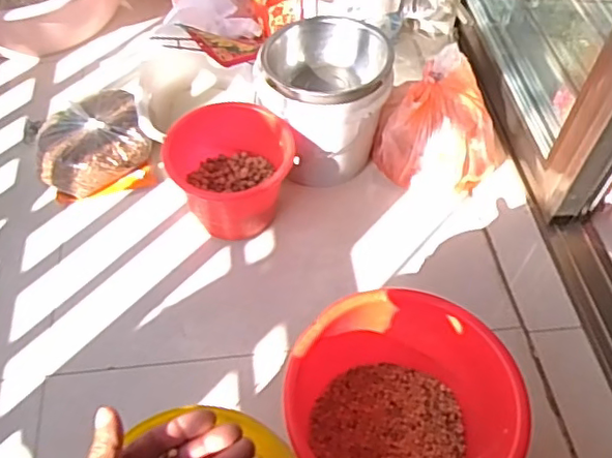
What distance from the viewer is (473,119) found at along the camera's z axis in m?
1.137

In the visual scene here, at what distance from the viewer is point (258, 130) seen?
3.815 feet

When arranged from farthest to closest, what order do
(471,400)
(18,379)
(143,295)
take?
(143,295) > (18,379) > (471,400)

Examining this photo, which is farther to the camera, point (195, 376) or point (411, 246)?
point (411, 246)

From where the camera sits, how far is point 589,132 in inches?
39.31

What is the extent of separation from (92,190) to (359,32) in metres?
0.586

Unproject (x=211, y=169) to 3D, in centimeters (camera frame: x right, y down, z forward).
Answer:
(-17.8, -11.4, 115.8)

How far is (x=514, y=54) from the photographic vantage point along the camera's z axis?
1.316m

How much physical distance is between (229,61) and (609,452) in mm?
905

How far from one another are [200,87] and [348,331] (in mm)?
736

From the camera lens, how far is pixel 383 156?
3.987ft

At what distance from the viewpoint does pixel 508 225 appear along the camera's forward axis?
1189 millimetres

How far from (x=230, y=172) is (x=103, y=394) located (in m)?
0.448

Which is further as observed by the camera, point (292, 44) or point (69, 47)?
point (69, 47)

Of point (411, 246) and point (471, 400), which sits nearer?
point (471, 400)

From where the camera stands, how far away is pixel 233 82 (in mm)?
1371

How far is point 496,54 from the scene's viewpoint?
131.8 cm

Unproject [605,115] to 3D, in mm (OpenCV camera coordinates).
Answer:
(445, -172, 960)

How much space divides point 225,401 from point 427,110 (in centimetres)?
60.7

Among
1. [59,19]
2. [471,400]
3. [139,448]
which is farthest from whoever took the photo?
[59,19]

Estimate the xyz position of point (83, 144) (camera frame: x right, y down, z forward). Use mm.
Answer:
(-424, -162, 1151)

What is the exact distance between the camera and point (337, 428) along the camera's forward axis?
0.916 meters

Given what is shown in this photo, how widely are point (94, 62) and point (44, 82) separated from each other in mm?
123
